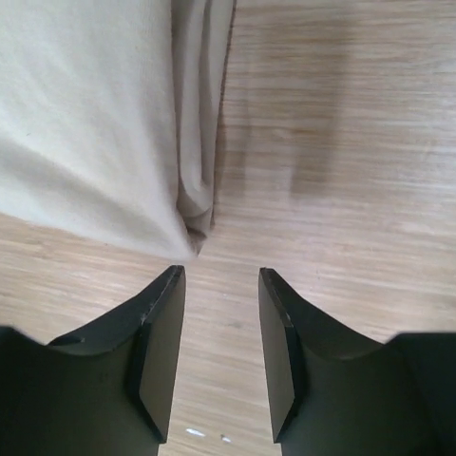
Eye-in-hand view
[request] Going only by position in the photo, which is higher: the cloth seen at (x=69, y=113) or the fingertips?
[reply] the cloth seen at (x=69, y=113)
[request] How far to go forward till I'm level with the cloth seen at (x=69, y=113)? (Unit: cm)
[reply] about 5 centimeters
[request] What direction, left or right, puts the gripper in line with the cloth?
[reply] left
